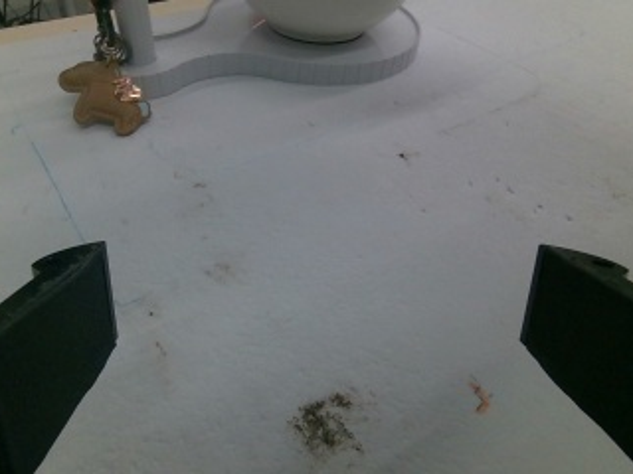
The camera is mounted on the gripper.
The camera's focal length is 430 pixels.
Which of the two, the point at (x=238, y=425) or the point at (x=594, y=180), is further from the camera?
The point at (x=594, y=180) lies farther out.
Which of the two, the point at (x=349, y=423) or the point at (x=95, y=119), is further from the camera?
The point at (x=95, y=119) lies farther out.
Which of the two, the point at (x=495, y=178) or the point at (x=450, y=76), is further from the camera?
The point at (x=450, y=76) lies farther out.
